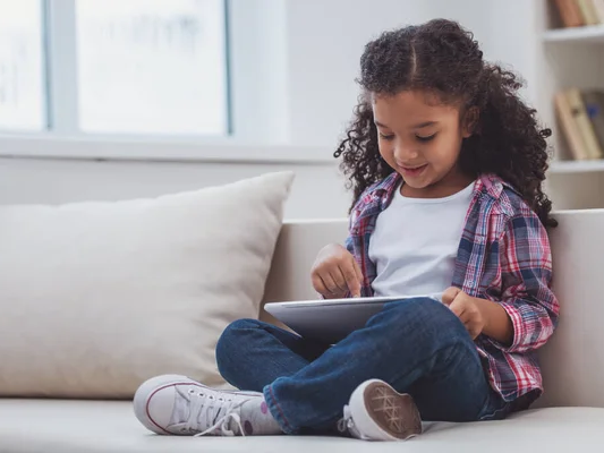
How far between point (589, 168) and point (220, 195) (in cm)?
185

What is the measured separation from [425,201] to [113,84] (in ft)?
6.49

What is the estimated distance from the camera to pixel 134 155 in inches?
135

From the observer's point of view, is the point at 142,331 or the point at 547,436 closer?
the point at 547,436

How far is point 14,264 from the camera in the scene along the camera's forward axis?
278 cm

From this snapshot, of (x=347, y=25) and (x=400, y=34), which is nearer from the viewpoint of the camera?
(x=400, y=34)

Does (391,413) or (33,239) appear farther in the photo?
(33,239)

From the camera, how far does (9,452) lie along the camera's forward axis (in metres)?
2.13

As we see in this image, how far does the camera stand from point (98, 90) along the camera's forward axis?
426 centimetres

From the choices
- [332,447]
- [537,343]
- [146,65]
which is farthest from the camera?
[146,65]

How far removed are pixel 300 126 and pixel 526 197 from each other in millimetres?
2000

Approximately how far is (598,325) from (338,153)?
0.59 metres

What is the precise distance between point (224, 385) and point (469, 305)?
27.8 inches

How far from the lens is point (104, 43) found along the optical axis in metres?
4.28

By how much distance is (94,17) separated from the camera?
4.23 m

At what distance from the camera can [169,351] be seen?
2640 mm

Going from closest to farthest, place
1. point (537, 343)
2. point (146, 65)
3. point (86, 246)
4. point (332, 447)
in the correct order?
point (332, 447) < point (537, 343) < point (86, 246) < point (146, 65)

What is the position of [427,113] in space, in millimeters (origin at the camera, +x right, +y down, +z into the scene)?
(177, -159, 2331)

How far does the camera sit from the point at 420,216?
2467mm

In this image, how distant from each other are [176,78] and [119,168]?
43.1 inches

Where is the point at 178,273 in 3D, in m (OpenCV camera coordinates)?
(-0.20, 0.08, 2.74)

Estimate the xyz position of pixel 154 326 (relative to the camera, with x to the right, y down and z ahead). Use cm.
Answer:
(-24, 16, 266)

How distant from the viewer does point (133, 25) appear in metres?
4.36
